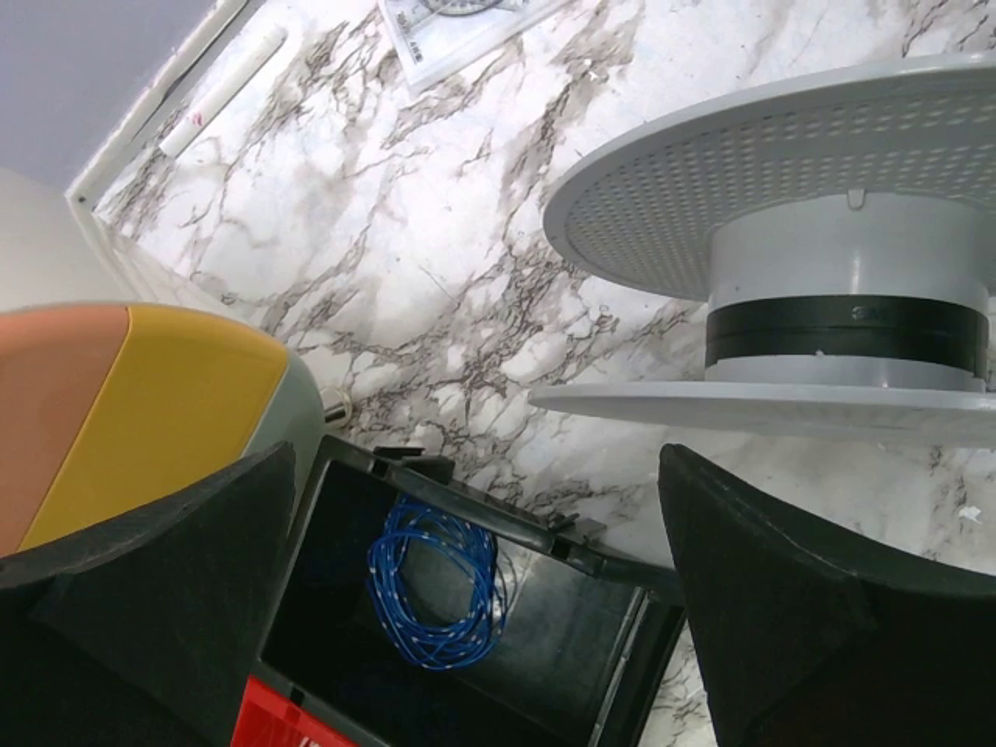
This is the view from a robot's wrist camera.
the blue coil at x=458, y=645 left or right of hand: left
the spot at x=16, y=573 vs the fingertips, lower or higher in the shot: lower
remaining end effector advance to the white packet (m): 0.333
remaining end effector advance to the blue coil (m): 0.019
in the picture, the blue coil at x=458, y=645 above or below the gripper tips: below
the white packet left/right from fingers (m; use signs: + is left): 0.034
